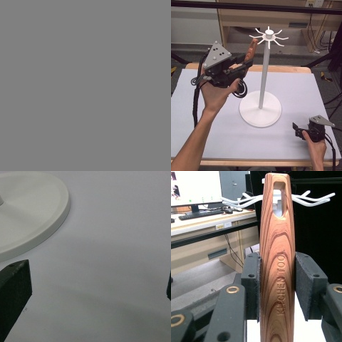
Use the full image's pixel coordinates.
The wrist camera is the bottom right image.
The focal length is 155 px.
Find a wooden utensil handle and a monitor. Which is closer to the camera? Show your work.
Wooden utensil handle: pixel (277, 221), depth ≈ 9.9 cm
Monitor: pixel (187, 184), depth ≈ 162.8 cm
Compare the depths: 9.9 < 162.8
Answer: wooden utensil handle
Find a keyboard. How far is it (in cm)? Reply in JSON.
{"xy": [200, 214], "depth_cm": 167.3}
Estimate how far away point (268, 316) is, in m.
0.106
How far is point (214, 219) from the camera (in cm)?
154.9
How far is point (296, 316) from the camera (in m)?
0.523
